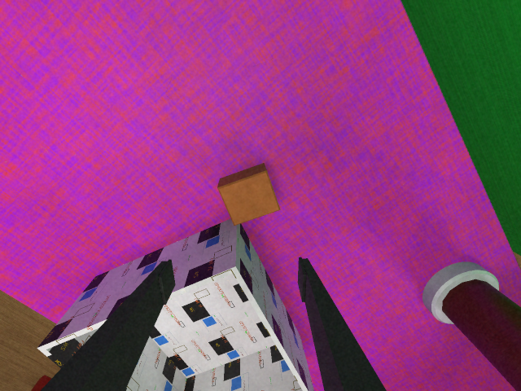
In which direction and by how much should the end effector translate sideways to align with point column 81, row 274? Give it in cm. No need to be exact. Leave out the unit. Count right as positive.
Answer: -19
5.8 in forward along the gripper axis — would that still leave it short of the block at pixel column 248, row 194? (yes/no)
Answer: No
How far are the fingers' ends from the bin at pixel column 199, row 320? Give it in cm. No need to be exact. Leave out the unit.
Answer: 22
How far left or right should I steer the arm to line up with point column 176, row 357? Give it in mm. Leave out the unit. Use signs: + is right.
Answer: -102
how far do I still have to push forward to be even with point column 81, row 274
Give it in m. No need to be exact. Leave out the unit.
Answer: 0.12
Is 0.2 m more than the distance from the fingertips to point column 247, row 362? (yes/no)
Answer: No
